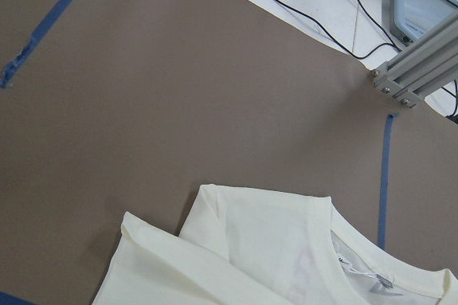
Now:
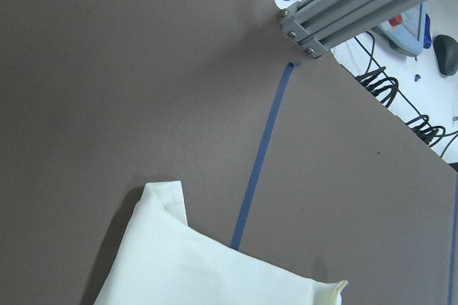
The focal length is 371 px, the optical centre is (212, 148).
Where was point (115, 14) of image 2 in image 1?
[246, 99]
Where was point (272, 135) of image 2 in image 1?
[388, 181]
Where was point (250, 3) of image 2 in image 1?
[344, 70]
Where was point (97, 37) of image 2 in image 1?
[236, 119]
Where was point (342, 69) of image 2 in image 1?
[435, 113]
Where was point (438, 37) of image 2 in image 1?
out of view
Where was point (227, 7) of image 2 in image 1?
[326, 77]
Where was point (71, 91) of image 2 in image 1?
[226, 164]
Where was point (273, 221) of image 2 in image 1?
[408, 262]
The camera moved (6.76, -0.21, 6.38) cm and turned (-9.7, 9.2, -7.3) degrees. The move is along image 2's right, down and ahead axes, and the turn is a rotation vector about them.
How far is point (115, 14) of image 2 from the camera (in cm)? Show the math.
Same point in image 1: (246, 99)
Lens distortion: small
With the camera's turn undone = (246, 99) rotated by (9.7, -9.2, 7.3) degrees = (197, 34)
Parallax in x = 197 − 115 = 82 px
Pixels from centre = 197 − 212 = -15 px
Depth = (focal length × move right − pixels from centre × move ahead) / parallax = (371 × 6.76 − (-15) × 6.38) / 82 = (2507.96 − (-95.7)) / 82 = 2603.66 / 82 = 31.8 cm
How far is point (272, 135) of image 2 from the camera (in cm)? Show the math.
Same point in image 1: (388, 181)
Lens distortion: small
With the camera's turn undone = (388, 181) rotated by (9.7, -9.2, 7.3) degrees = (318, 135)
Parallax in x = 318 − 272 = 46 px
Pixels from centre = 318 − 212 = 106 px
Depth = (focal length × move right − pixels from centre × move ahead) / parallax = (371 × 6.76 − 106 × 6.38) / 46 = (2507.96 − 676.28) / 46 = 1831.68 / 46 = 39.8 cm
